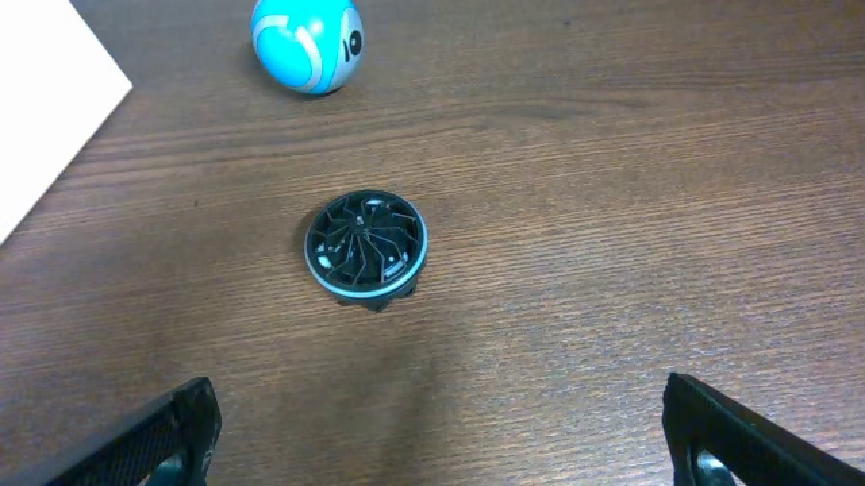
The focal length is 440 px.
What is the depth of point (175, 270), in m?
0.21
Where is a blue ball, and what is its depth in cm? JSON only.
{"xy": [307, 31], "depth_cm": 21.9}
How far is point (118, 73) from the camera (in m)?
0.26
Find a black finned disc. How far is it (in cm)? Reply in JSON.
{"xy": [365, 250], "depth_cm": 18.4}
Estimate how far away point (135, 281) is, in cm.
20.5
